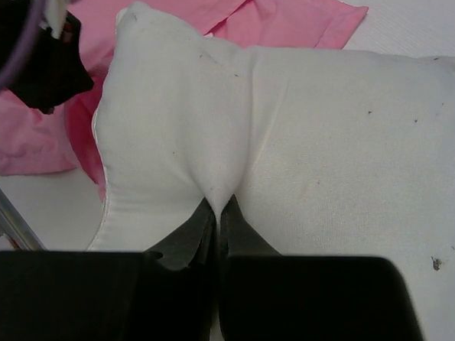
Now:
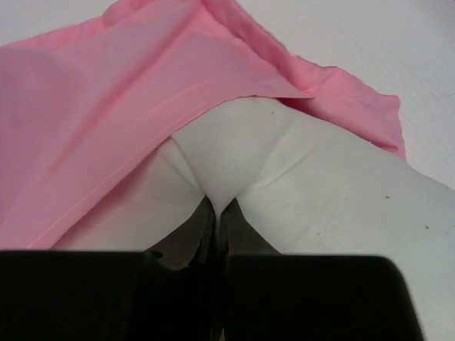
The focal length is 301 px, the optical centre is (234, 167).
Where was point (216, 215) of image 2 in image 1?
on the gripper
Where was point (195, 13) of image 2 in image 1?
out of view
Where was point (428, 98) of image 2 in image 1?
out of view
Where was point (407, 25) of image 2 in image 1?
out of view
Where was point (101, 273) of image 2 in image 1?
on the gripper
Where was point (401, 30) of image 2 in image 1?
out of view
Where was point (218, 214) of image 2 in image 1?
on the gripper
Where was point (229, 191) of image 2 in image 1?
moved
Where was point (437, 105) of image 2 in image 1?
out of view
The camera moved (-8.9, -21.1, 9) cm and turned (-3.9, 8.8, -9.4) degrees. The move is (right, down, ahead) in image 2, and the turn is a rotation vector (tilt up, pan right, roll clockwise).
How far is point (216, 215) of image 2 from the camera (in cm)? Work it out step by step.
In image 1: it moves with the camera, so can't triangulate
Estimated depth ~ 11.4 cm
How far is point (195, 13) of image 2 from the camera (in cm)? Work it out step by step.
In image 1: out of view, so can't triangulate
Estimated depth ~ 27.4 cm
